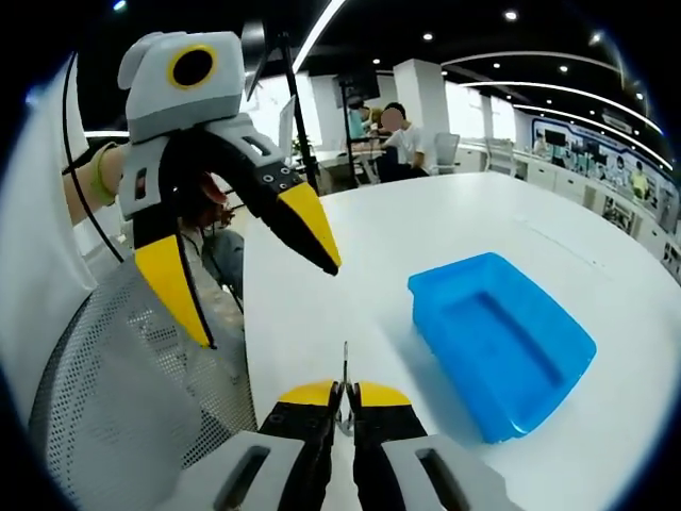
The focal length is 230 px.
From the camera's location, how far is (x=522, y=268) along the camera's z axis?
26.2cm

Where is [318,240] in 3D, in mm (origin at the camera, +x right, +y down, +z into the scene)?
(-11, -14, 101)

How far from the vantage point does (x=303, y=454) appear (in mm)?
46

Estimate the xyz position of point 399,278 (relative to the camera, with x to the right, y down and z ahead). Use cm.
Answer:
(7.3, 1.0, 28.9)

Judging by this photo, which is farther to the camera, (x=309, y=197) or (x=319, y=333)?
(x=319, y=333)

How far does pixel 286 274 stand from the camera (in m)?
0.334

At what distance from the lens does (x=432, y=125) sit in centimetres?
292.7

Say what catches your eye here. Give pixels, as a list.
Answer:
- tweezers (344, 366)

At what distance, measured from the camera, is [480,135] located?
398.4 cm

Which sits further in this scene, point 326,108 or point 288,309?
point 326,108

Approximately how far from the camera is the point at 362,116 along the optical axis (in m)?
1.627

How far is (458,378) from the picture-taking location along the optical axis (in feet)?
0.477

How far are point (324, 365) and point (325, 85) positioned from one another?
4.703 metres

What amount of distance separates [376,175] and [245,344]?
217.2 cm

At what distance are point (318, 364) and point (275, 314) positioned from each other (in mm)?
96

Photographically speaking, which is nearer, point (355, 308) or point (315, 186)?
point (355, 308)

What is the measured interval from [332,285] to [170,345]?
208 millimetres

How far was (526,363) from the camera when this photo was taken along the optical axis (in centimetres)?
14.7
